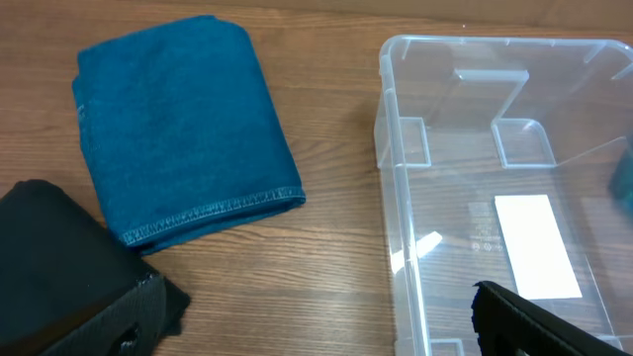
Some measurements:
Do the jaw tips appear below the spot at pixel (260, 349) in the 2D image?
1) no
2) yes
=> 1)
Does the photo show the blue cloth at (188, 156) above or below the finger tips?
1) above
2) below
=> 1)
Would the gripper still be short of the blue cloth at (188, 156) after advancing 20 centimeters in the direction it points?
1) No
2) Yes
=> 2)
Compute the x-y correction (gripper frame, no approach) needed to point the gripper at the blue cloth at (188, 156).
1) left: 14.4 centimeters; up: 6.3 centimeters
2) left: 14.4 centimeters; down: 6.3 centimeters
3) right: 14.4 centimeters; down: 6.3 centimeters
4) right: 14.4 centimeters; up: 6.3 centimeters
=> 2)
